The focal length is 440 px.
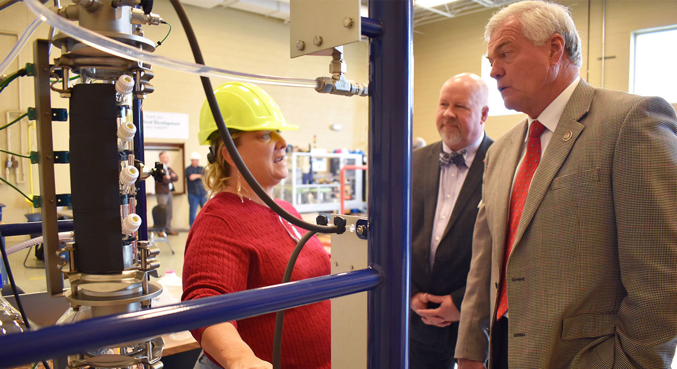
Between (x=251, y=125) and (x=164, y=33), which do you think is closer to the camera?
(x=251, y=125)

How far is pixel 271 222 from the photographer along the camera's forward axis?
120 centimetres

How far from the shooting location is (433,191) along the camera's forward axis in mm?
1937

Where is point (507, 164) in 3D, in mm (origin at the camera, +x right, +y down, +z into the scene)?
(519, -60, 1345)

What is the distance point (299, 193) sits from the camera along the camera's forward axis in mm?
8492

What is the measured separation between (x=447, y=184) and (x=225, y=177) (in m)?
1.07

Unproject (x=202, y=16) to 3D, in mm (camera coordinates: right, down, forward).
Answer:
(-2633, -3260, 8500)

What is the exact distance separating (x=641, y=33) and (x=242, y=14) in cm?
748

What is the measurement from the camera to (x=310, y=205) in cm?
857

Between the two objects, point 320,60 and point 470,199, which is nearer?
point 470,199

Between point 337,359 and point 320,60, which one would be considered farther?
point 320,60

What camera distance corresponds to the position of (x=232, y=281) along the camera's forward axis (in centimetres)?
98

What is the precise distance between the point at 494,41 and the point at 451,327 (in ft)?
3.75

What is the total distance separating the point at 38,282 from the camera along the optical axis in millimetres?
4750

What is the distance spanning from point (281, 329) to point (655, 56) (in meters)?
9.10

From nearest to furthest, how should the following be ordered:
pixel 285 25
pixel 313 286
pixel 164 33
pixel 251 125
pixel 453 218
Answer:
pixel 313 286
pixel 251 125
pixel 453 218
pixel 164 33
pixel 285 25

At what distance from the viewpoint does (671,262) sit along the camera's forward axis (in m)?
0.95

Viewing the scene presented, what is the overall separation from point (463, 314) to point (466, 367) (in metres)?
0.18

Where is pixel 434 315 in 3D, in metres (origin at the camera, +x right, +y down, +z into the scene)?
(0.37, 0.51, 1.71)

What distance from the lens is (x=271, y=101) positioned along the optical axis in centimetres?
127

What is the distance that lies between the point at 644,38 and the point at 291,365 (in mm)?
9116

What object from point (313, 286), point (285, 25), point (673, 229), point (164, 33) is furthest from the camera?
point (285, 25)

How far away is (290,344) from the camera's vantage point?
104 centimetres
